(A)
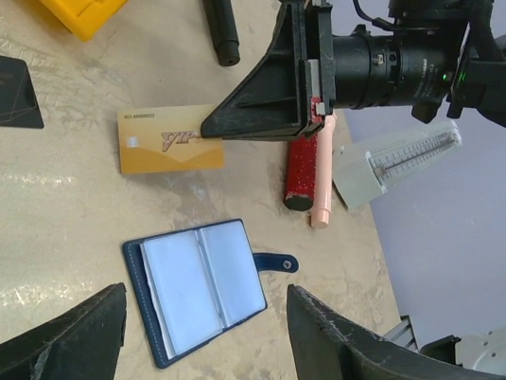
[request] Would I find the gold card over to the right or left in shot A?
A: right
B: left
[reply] B
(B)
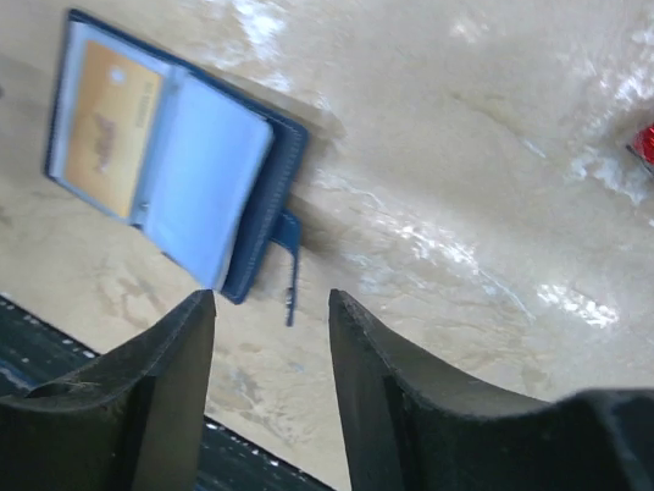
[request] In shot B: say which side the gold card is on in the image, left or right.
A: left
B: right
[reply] A
